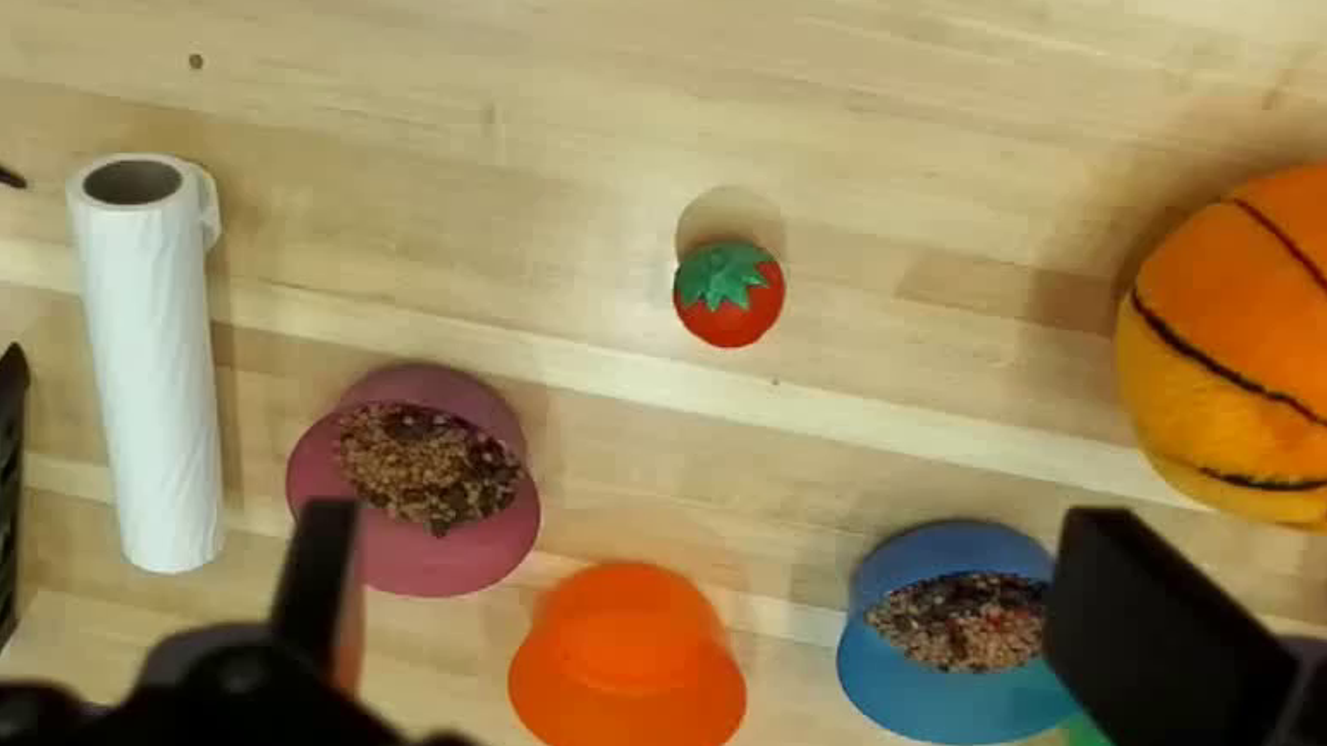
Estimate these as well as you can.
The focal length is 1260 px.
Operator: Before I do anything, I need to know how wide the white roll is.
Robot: 5.3 cm.
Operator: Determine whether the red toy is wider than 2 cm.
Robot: Yes.
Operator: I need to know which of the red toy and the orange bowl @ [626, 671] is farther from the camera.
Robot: The orange bowl.
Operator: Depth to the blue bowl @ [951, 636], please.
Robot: 61.7 cm.
